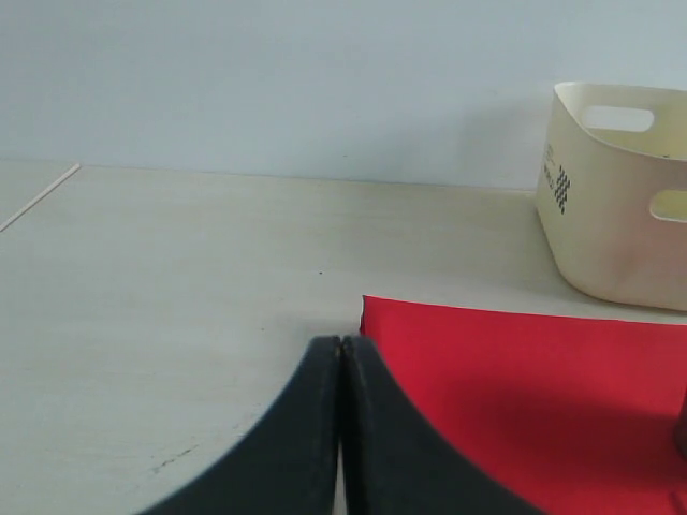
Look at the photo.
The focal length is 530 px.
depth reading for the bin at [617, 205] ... 16.6 inches
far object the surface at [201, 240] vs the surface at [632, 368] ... The surface at [201, 240]
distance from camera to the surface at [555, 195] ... 20.9 inches
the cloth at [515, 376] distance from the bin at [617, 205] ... 6.4 inches
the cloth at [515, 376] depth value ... 14.8 inches
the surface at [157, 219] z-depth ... 22.9 inches
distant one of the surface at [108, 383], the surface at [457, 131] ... The surface at [457, 131]
